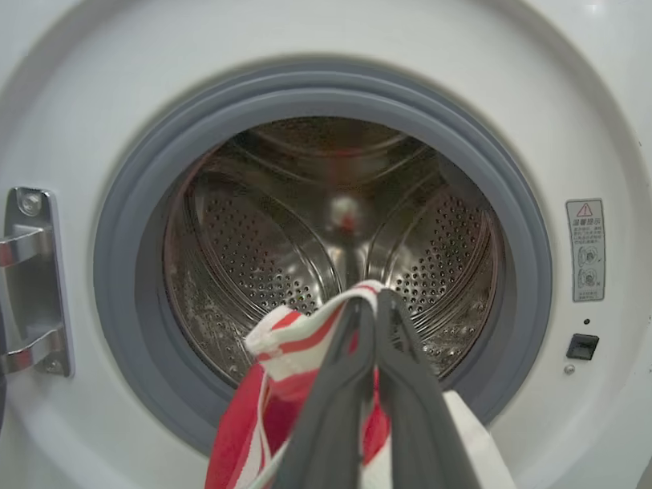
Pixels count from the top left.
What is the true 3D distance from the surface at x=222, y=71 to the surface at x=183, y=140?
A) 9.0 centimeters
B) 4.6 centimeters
B)
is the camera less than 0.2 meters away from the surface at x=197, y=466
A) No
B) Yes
A)
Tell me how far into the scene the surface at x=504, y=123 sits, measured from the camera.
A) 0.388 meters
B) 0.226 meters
B)
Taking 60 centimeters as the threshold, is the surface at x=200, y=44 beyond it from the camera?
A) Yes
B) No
B)
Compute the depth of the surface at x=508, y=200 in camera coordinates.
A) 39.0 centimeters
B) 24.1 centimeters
B)
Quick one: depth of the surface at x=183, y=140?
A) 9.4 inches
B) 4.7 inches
A)
